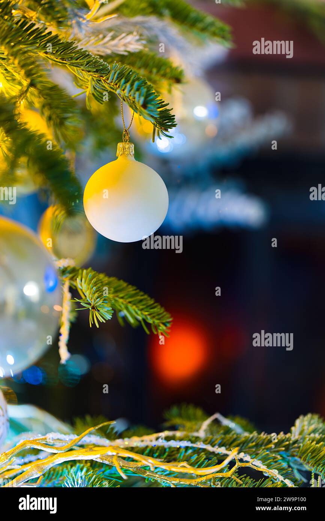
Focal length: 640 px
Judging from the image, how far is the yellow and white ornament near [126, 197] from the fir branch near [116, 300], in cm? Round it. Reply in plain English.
The distance is about 9 centimetres.
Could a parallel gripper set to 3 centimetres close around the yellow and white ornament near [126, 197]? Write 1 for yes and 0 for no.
0
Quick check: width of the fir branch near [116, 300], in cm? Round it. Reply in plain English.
Around 4 centimetres across.
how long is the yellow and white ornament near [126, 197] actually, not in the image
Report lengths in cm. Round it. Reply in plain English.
Roughly 8 centimetres.
